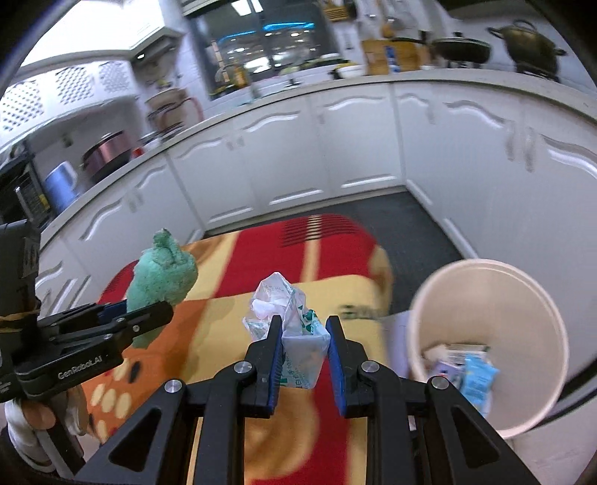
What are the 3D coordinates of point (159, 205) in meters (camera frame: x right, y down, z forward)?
(-0.769, -0.329, 1.064)

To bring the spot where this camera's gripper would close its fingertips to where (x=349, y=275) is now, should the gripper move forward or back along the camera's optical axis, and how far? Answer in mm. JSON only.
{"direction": "forward", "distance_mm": 118}

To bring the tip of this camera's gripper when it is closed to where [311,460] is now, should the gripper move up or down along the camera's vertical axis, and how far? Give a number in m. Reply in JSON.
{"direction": "down", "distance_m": 0.104}

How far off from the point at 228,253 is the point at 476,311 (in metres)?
0.44

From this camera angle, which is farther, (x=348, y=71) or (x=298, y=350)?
(x=348, y=71)

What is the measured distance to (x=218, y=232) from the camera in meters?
1.53

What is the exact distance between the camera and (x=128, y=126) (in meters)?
1.16

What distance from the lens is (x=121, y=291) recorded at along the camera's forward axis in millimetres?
380

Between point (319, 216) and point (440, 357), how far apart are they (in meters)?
0.36

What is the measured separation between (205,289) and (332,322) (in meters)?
0.24

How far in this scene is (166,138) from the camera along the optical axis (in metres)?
1.38

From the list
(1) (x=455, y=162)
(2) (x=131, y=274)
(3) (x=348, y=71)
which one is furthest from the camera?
(3) (x=348, y=71)

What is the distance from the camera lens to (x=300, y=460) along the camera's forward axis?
0.403ft

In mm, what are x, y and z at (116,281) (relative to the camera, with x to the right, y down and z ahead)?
(-442, 38, 424)

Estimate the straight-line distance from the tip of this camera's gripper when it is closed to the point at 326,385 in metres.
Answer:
0.07

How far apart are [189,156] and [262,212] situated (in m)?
0.59

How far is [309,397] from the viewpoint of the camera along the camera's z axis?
6.41 inches

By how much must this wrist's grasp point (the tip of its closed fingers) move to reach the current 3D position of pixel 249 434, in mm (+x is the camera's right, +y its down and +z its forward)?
(-42, 100, 18)

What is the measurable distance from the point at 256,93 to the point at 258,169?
2.074 ft

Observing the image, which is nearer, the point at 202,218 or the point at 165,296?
the point at 165,296

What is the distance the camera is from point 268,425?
0.15 metres

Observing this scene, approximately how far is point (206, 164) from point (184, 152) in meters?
0.17

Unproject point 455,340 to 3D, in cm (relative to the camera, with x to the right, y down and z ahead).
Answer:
(32.0, 15.4, 37.9)

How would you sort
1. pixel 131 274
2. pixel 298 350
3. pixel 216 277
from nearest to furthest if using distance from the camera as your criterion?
pixel 298 350, pixel 216 277, pixel 131 274

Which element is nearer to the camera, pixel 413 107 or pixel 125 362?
pixel 125 362

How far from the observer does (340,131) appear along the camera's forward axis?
1.08m

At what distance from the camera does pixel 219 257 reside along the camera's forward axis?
34.9 cm
